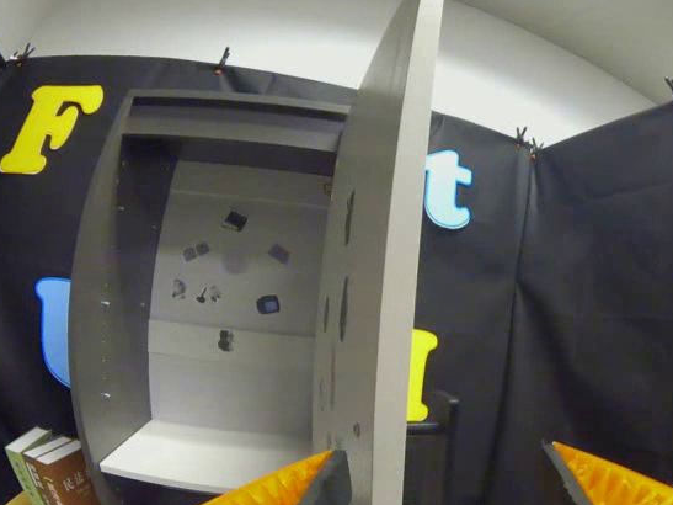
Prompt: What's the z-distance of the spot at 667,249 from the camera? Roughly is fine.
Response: 63 cm

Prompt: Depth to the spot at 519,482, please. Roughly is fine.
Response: 86 cm

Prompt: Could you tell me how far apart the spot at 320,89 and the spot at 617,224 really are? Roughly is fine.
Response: 90 cm

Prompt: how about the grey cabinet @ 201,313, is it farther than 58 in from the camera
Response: no

